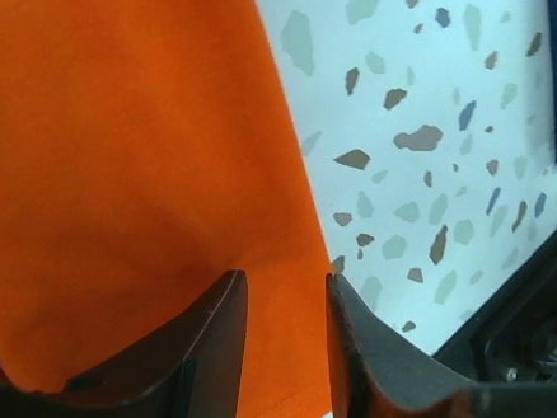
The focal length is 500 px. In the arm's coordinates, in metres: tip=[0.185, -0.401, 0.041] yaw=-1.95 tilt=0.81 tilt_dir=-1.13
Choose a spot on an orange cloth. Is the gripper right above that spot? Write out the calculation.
Orange cloth: at (98, 158)
Where the gripper would land: (243, 255)
Offset right in the image ≈ -0.043 m
Offset up in the image ≈ 0.039 m
Image right, in the arm's axes = (cos(yaw), sin(yaw)) = (cos(-1.95), sin(-1.95)) = (-0.370, -0.929)
Image up, in the arm's axes = (-sin(yaw), cos(yaw)) = (0.929, -0.370)
Move = offset right × image right + offset up × image up = -0.043 × (-0.370, -0.929) + 0.039 × (0.929, -0.370) = (0.052, 0.026) m
Target = tip + move = (0.185, -0.401) + (0.052, 0.026) = (0.237, -0.375) m
Distance to move = √(0.052² + 0.026²) = 0.058 m
Lined up (within 0.02 m)? 0.058 ≥ 0.02, so no
